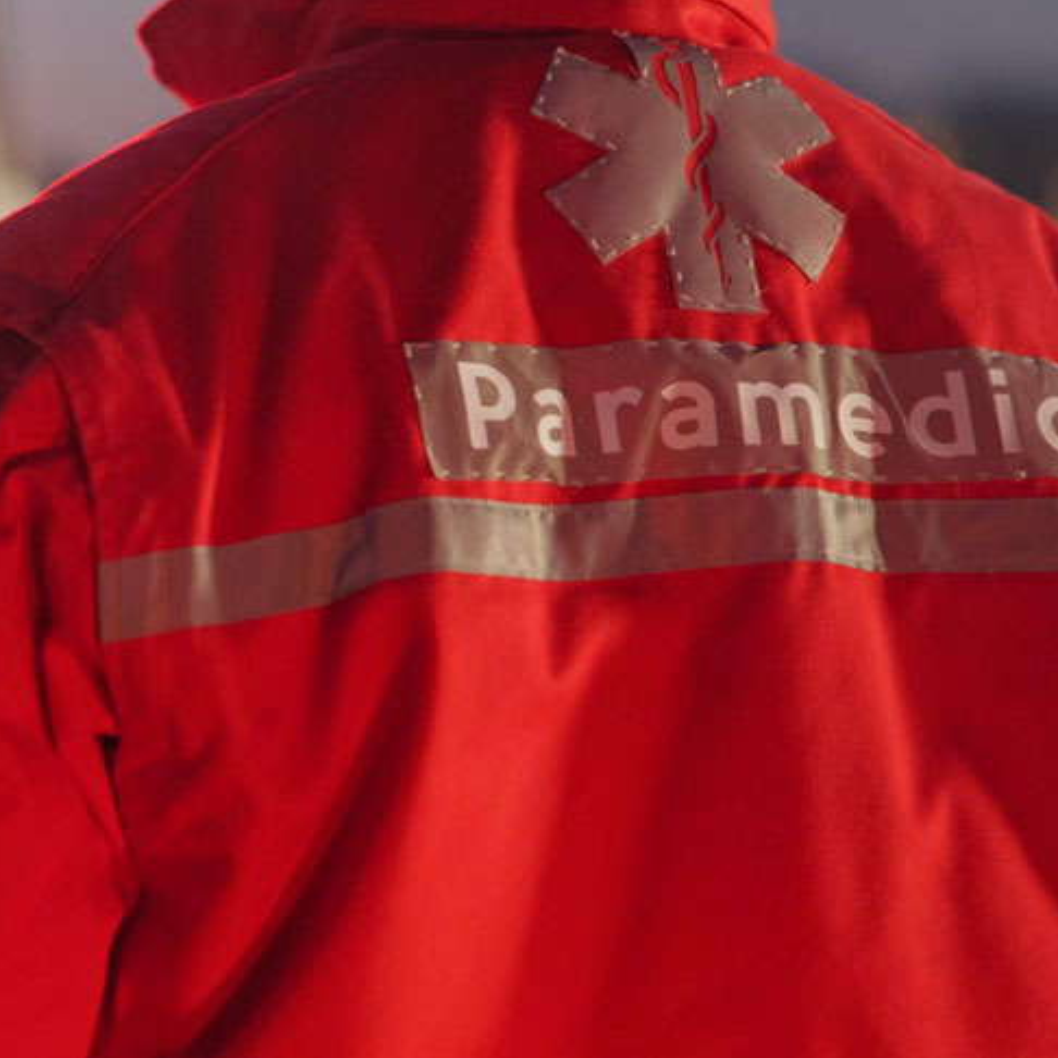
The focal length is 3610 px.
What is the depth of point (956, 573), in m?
1.184
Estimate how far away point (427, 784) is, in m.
1.119
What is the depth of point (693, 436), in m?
1.172
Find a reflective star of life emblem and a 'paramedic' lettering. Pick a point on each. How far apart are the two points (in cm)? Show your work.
Reflective star of life emblem: pixel (691, 170), depth: about 120.5 cm
'paramedic' lettering: pixel (758, 412), depth: about 118.0 cm
Gap across the image: about 8.3 cm
Depth gap = 120.5 - 118.0 = 2.5 cm
Total distance = sqrt(gap across the image^2 + depth gap^2) = sqrt(8.3^2 + 2.5^2) = 8.7 cm
